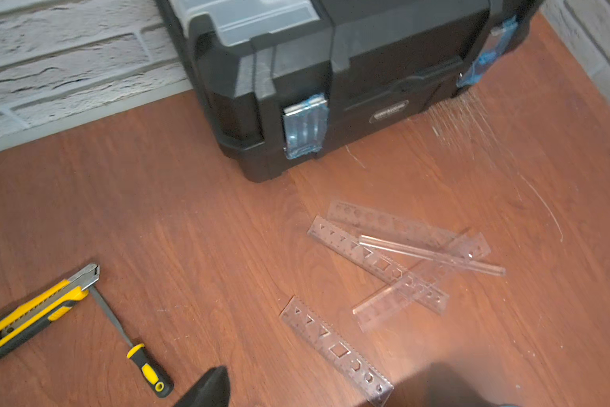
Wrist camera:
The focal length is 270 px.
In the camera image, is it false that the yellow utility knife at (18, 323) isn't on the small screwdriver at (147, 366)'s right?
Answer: No.
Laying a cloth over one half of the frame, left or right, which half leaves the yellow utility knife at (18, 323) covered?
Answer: Left.
